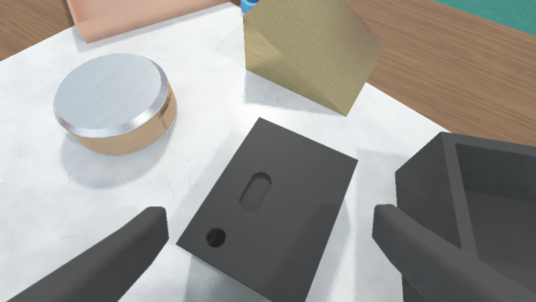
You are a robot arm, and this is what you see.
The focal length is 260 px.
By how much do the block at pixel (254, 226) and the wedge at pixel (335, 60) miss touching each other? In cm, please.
6.4 cm
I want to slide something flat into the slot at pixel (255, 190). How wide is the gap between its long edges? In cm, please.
1.3 cm
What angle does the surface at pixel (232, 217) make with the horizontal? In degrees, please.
0°
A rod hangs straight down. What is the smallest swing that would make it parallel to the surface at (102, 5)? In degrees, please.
90°
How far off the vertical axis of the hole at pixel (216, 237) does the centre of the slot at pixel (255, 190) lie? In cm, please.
3.5 cm
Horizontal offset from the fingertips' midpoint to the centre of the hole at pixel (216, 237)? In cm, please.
2.9 cm
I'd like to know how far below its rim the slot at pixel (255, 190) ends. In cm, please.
0.3 cm
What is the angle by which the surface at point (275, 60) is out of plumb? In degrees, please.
0°
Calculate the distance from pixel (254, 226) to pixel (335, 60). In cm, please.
17.8 cm
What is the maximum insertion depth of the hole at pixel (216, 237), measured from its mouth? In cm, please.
1.2 cm
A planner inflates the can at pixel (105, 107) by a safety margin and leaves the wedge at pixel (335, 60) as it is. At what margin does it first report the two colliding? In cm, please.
7.4 cm
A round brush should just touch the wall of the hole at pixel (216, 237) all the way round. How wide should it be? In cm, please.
1.1 cm
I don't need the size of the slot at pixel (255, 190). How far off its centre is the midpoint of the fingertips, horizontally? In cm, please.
2.7 cm
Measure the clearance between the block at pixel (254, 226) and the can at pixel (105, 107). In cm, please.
7.3 cm
